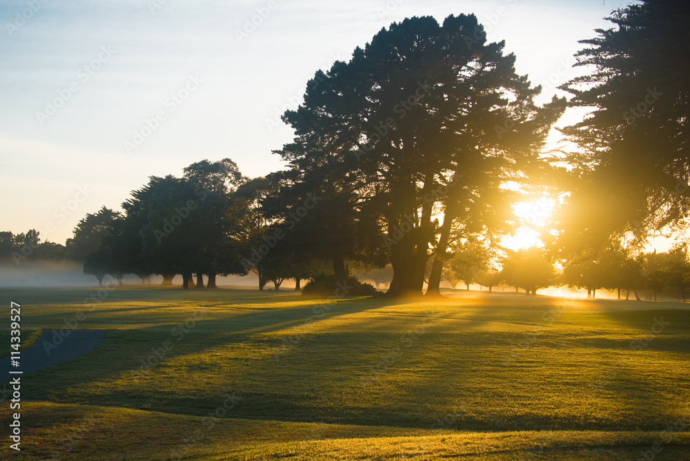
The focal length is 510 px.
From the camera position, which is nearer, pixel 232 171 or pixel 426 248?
pixel 426 248

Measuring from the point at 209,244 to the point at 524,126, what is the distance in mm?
45231

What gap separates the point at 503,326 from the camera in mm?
18609

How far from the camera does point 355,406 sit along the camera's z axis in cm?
802

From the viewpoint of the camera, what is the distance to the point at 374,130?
37.7 meters

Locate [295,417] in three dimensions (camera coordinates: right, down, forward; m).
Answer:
(-0.73, 2.76, 7.60)

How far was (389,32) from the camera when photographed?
4031 cm

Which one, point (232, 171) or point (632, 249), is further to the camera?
point (232, 171)

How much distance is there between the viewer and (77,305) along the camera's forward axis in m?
28.0

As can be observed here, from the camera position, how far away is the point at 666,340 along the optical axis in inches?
590

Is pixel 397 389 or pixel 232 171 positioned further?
pixel 232 171

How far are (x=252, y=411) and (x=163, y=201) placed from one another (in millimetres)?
71682

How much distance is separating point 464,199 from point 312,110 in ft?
49.2

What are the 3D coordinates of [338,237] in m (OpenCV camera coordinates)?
(-0.54, 0.60, 42.53)

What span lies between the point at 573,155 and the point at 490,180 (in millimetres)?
17161

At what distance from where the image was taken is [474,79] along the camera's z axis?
118 feet

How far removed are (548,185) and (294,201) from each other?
19.8 metres

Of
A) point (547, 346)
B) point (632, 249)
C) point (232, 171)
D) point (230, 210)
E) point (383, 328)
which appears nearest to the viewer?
point (547, 346)

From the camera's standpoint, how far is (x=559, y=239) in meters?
18.8

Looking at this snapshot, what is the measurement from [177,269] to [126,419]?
66446mm

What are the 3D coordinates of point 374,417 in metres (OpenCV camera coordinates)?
(0.43, 2.75, 7.54)

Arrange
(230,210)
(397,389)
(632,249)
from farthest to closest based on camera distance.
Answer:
(230,210) > (632,249) > (397,389)

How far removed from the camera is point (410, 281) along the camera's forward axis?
143 ft
